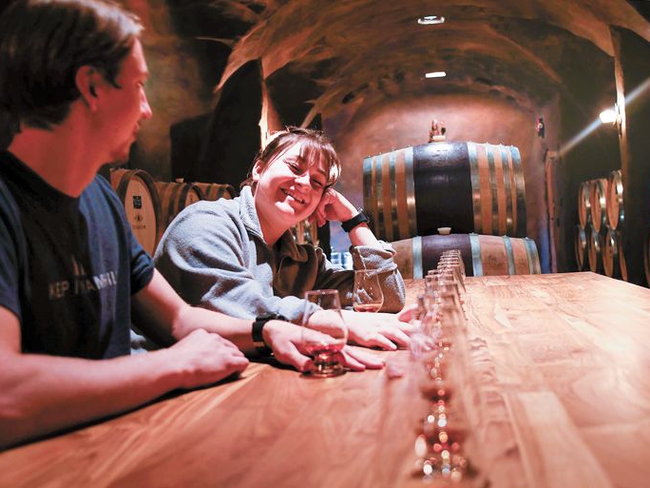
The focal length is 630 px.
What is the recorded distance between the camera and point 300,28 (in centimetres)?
698

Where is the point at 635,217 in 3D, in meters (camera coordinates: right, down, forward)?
(3.22, -0.28, 6.51)

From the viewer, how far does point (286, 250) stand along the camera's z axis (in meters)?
2.11

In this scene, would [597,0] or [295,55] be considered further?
[295,55]

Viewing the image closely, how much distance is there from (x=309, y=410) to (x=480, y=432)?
30cm

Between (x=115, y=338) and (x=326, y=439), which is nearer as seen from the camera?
(x=326, y=439)

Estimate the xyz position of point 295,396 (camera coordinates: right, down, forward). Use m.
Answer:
(-0.05, 0.28, 1.15)

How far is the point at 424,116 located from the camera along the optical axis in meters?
11.6

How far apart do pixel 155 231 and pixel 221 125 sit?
3.07 metres

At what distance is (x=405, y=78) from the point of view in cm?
1066

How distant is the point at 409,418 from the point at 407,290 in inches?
82.7

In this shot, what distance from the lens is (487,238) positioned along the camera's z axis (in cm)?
450

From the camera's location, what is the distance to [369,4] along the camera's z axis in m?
7.20

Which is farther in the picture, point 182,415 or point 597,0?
point 597,0

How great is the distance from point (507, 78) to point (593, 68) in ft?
7.56

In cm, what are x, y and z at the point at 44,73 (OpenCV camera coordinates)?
(-49, -30, 110)

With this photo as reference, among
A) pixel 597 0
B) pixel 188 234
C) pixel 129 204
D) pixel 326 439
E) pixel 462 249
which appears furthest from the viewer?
pixel 597 0

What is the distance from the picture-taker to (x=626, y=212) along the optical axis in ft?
21.6

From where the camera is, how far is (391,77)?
10.5 m

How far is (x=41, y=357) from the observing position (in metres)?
0.94

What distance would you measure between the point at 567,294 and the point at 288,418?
1930 mm

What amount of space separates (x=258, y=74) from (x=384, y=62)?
3.24 metres

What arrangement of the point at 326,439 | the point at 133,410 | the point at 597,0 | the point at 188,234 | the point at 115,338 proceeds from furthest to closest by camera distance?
the point at 597,0, the point at 188,234, the point at 115,338, the point at 133,410, the point at 326,439
